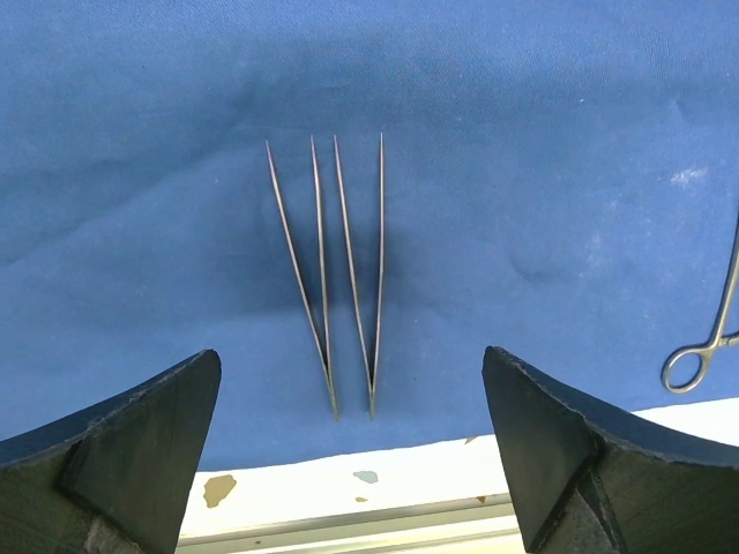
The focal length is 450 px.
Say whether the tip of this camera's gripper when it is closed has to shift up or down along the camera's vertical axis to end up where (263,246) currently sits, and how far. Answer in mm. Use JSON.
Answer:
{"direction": "up", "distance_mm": 38}

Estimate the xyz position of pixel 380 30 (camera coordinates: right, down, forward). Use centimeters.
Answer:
(0.1, -8.6, 15.4)

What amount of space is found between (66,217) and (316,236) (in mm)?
95

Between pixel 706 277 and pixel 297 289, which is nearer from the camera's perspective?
pixel 297 289

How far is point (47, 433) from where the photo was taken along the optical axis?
3.24 inches

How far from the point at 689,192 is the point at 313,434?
20.9 centimetres

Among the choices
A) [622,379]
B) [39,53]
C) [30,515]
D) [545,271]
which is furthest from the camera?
[622,379]

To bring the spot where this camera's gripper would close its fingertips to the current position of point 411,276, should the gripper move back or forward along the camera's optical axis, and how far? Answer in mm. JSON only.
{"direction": "forward", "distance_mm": 48}

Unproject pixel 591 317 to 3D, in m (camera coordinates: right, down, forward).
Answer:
(0.105, 0.018, 0.219)

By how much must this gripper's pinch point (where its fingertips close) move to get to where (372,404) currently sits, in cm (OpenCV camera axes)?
(0.6, 3.6, 7.1)

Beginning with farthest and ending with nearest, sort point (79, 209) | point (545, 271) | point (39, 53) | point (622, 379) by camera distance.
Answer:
point (622, 379)
point (545, 271)
point (79, 209)
point (39, 53)

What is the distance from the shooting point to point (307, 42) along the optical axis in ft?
0.50

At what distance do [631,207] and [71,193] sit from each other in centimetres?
22.7

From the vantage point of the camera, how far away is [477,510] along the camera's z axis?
0.898 ft

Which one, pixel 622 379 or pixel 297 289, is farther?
pixel 622 379

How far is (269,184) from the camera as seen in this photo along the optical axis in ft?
0.56

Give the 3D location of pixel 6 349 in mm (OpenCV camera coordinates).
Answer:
(-157, 29, 188)

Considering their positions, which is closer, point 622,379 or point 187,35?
point 187,35

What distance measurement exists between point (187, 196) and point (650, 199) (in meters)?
0.19

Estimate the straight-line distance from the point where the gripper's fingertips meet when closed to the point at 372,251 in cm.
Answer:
5.5

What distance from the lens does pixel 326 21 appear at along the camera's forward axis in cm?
15.1

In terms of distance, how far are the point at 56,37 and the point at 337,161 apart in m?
0.10

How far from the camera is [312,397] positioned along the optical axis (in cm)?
21.6

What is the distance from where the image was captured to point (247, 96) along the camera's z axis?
158mm

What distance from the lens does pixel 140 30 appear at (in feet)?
0.48

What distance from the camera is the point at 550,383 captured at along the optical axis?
10.8 centimetres

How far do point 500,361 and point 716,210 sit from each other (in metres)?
0.15
